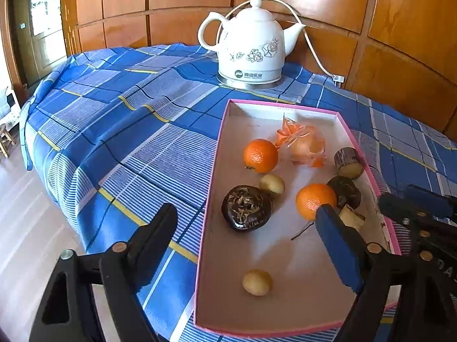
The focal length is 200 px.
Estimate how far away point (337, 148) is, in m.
0.287
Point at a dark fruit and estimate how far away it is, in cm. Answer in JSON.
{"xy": [246, 206], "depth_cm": 17.7}
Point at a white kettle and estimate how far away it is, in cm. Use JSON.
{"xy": [252, 48], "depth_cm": 35.9}
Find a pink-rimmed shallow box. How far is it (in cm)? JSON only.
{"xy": [309, 298], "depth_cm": 13.4}
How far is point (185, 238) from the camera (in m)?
0.174
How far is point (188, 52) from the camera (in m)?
0.599
